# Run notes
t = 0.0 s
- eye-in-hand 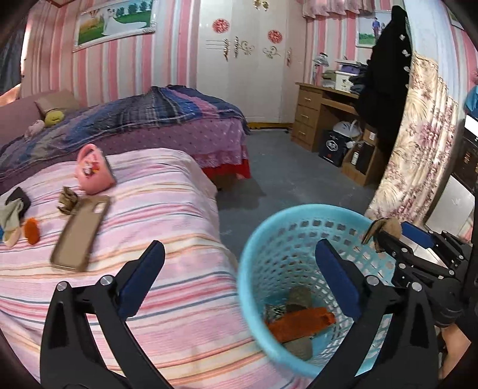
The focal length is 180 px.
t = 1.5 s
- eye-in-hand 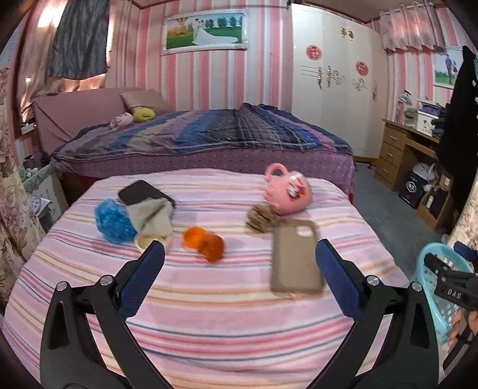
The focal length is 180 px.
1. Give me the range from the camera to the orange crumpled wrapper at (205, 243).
253 millimeters
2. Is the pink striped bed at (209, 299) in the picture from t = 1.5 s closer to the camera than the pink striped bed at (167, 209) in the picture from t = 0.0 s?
Yes
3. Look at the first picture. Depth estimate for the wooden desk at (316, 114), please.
1670 millimeters
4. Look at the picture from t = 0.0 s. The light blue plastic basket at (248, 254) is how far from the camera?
189 millimeters
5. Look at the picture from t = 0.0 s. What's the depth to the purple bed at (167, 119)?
778 millimeters
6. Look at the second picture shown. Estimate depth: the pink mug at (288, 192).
321 millimeters
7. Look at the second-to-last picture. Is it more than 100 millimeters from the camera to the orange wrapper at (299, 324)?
Yes
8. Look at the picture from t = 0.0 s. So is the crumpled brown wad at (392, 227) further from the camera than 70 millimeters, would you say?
Yes
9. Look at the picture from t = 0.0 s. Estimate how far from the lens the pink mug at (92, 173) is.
247 millimeters
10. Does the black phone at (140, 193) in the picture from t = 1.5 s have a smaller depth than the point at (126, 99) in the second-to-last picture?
Yes
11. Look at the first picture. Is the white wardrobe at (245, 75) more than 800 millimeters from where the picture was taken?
Yes
